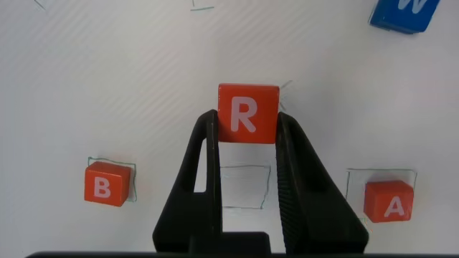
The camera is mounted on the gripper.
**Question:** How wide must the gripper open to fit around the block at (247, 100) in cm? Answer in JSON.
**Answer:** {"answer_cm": 2.9}

